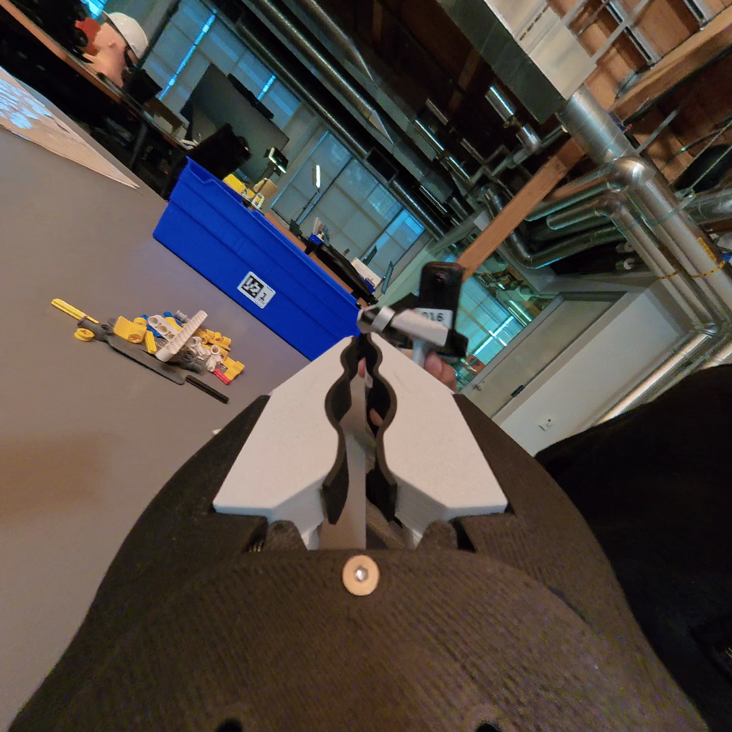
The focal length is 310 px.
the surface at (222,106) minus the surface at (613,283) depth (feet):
5.8
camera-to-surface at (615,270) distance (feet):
10.2
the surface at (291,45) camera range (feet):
14.4
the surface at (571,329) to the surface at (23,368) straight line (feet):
12.6
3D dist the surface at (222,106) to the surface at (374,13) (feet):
8.9
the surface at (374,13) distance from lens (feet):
11.2
